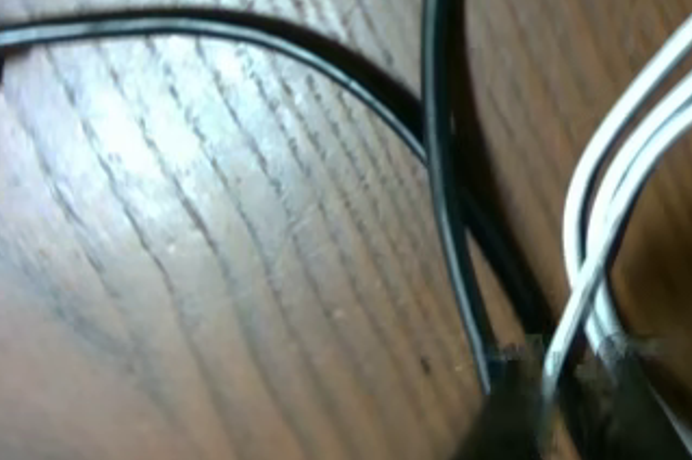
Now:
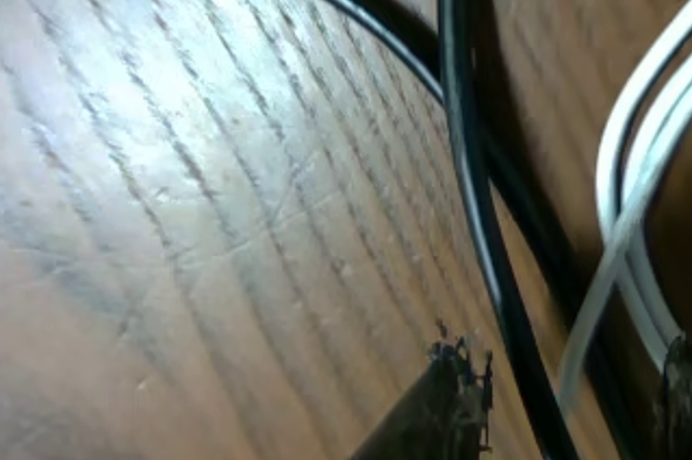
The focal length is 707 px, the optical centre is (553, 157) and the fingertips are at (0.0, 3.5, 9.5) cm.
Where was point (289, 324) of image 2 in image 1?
[284, 364]
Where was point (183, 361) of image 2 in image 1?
[184, 400]
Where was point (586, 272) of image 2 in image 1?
[555, 312]
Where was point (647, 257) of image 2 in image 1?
[610, 299]
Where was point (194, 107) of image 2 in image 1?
[201, 167]
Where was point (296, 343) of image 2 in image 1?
[290, 382]
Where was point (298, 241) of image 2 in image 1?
[293, 287]
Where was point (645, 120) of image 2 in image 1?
[606, 175]
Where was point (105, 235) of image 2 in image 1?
[115, 283]
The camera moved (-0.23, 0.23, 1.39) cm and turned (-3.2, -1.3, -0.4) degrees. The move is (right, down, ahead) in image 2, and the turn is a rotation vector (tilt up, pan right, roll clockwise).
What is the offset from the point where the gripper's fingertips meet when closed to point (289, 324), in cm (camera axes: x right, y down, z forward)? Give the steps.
In image 1: (284, 364)
Lens distortion: small
Corrected for the turn = (284, 364) rotated by (3.2, 1.3, 0.4) degrees = (305, 318)
Disparity in x = 305 − 289 = 16 px
Pixels from centre = 305 − 553 = -248 px
Depth = (focal length × move right − pixels from centre × move ahead) ÷ disparity = (707 × (-0.23) − (-248) × 1.39) ÷ 16 = (-162.61 − (-344.72)) ÷ 16 = 182.11 ÷ 16 = 11.4 cm
Right of the camera = (x − centre x) × depth ÷ focal length = (289 − 553) × 11.4 ÷ 707 = -4.3 cm
Down from the camera = (y − centre y) × depth ÷ focal length = (324 − 157) × 11.4 ÷ 707 = 2.7 cm
From the fingertips = (right, down, depth) − fingertips = (-4.3, 2.7, 11.4) − (0.0, 3.5, 9.5) = (-4.3, -0.8, 1.9) cm
Between the fingers? no
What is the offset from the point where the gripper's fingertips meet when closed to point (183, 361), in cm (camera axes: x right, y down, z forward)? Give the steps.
In image 1: (184, 400)
Lens distortion: small
Corrected for the turn = (184, 400) rotated by (3.2, 1.3, 0.4) degrees = (209, 352)
Disparity in x = 209 − 183 = 26 px
Pixels from centre = 209 − 553 = -344 px
Depth = (focal length × move right − pixels from centre × move ahead) ÷ disparity = (707 × (-0.23) − (-344) × 1.39) ÷ 26 = (-162.61 − (-478.16)) ÷ 26 = 315.55 ÷ 26 = 12.1 cm
Right of the camera = (x − centre x) × depth ÷ focal length = (183 − 553) × 12.1 ÷ 707 = -6.3 cm
Down from the camera = (y − centre y) × depth ÷ focal length = (361 − 157) × 12.1 ÷ 707 = 3.5 cm
From the fingertips = (right, down, depth) − fingertips = (-6.3, 3.5, 12.1) − (0.0, 3.5, 9.5) = (-6.3, 0.0, 2.6) cm
Between the fingers? no
